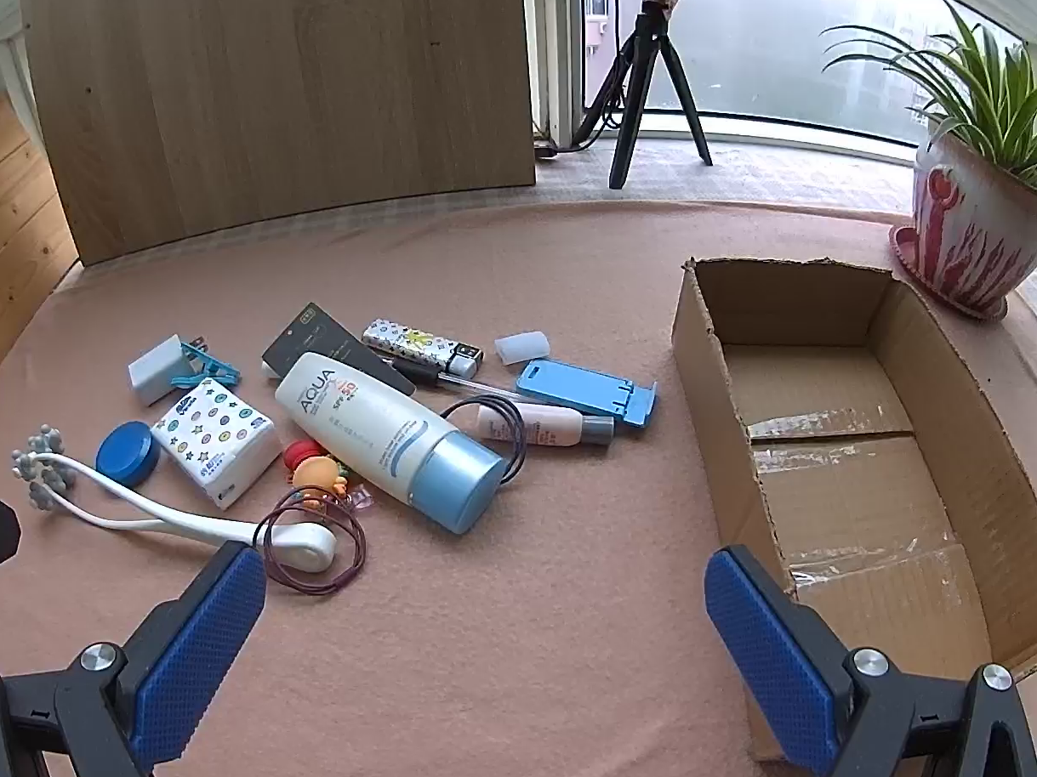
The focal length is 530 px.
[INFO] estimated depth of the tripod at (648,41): 0.40 meters.
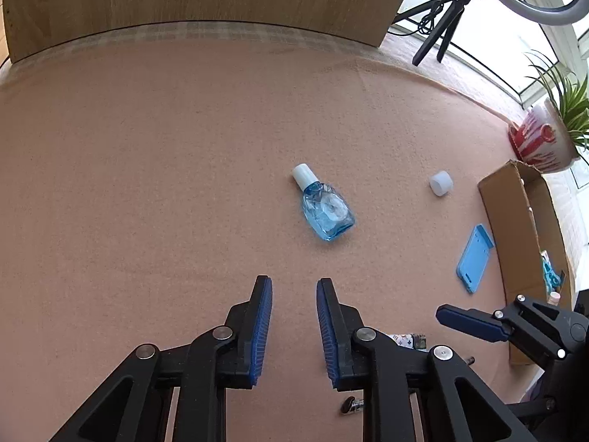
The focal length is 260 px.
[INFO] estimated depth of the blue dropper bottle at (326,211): 0.17 meters.
